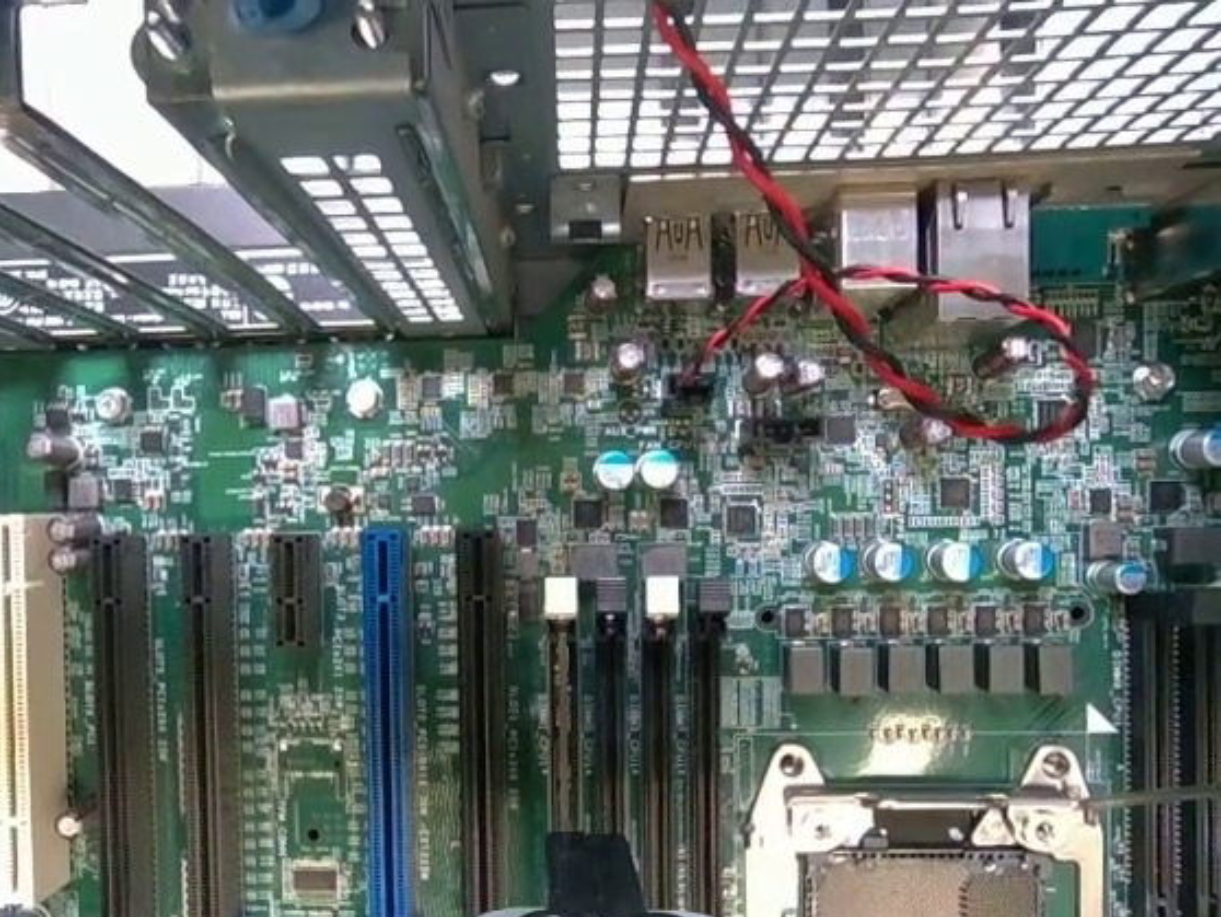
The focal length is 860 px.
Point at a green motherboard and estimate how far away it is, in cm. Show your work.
Pixel: (246, 482)
Opposite edges: (62, 629), (1123, 626)
Size in the image = sqrt((1123 - 62)^2 + (629 - 626)^2) = 1061 px
True size: about 23.8 cm
Distance = focal length * true size / size in the image = 860 * 23.8 / 1061 = 19.3 cm
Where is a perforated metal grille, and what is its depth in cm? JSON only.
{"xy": [834, 77], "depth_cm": 12.2}
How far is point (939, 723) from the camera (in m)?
0.188
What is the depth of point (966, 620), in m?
0.187
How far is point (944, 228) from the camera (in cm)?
15.7
